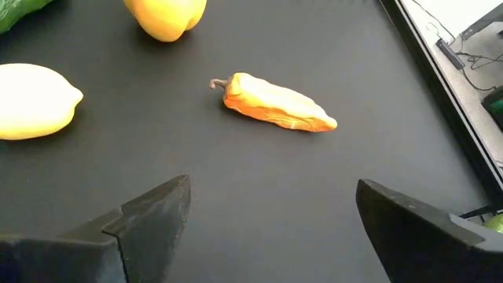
- check: width of the pepper seen at (x=266, y=101) < 5 cm?
(A) No (B) Yes
- B
- Which of these is closer to the viewer: the yellow lemon seen at (x=41, y=98) or the pepper seen at (x=266, y=101)?
(A) the pepper (B) the yellow lemon
- B
- What would a ruler say the pepper seen at (x=266, y=101) is, lengthwise?
(A) 14 cm (B) 9 cm
- A
